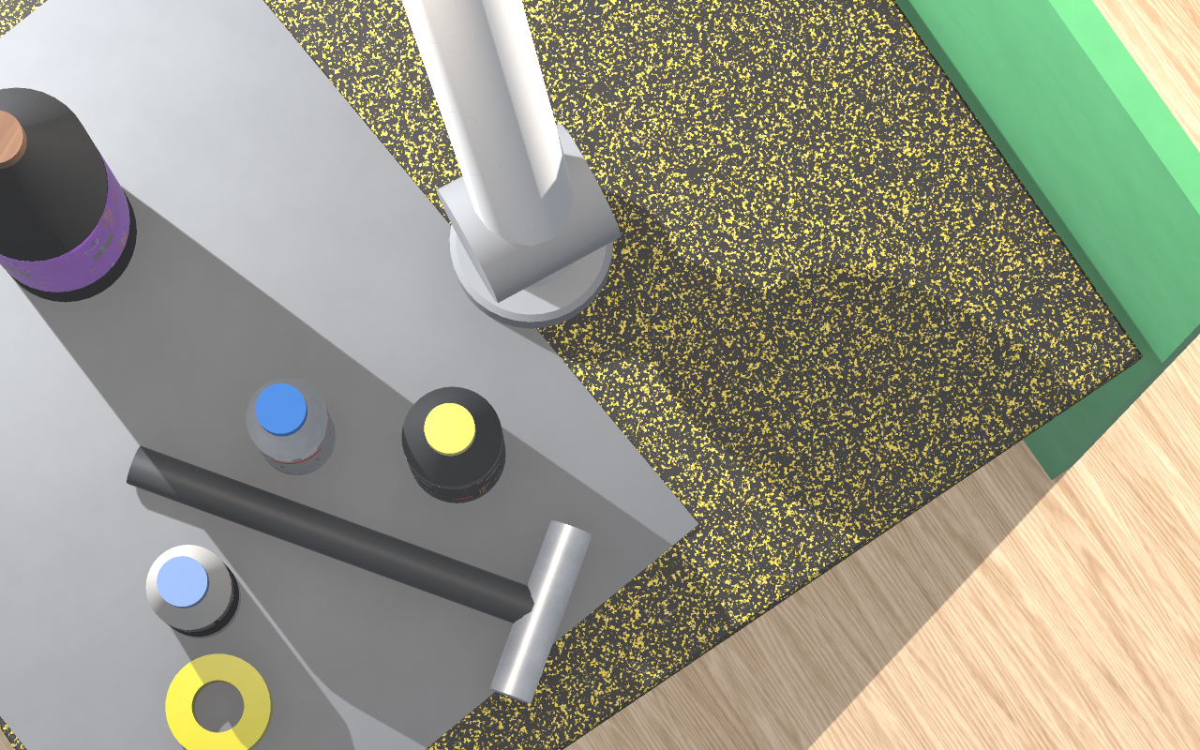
What's the camera's distance to the bottle at column 454, row 444?
1) 542 cm
2) 248 cm
2) 248 cm
Is pixel column 534, row 56 farther from the camera than pixel column 720, row 472, or is it the other way around?
1) pixel column 720, row 472
2) pixel column 534, row 56
1) pixel column 720, row 472
At what distance from the camera does pixel column 290, row 474 appear?
1) 462 cm
2) 261 cm
2) 261 cm
What's the distance from my viewpoint to pixel column 65, row 550?
1) 834 cm
2) 384 cm
3) 261 cm
4) 566 cm
3) 261 cm
What's the z-distance of pixel column 865, row 83 from the camera?
1) 152 cm
2) 87 cm
3) 265 cm
4) 462 cm
3) 265 cm
Tell me how far into the scene pixel column 349, row 524 sits, measured from the camera.
1) 118 cm
2) 259 cm
2) 259 cm
is pixel column 197, row 594 further away than 600 cm from cam
1) Yes
2) No
2) No
